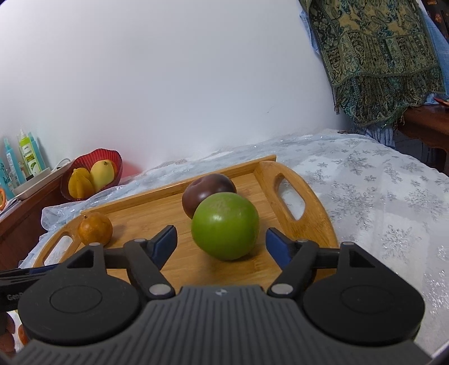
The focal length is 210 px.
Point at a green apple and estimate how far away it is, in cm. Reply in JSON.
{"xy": [225, 222], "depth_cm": 15.6}
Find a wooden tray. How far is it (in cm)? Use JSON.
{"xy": [137, 216], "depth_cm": 30.6}
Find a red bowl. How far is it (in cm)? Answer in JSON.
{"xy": [86, 161], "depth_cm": 60.9}
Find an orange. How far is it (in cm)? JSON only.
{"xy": [95, 227], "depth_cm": 23.3}
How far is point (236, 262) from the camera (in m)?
0.175
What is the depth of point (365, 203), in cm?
19.8
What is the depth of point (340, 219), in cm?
19.0
